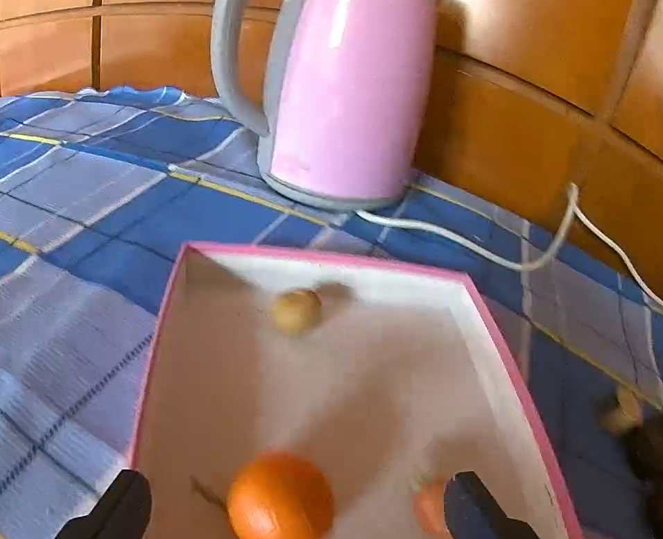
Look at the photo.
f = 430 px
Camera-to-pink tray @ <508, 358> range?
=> 22.6 centimeters.
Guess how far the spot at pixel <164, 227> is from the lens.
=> 31.0 centimeters.
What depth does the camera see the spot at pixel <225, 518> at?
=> 14.6 centimeters.
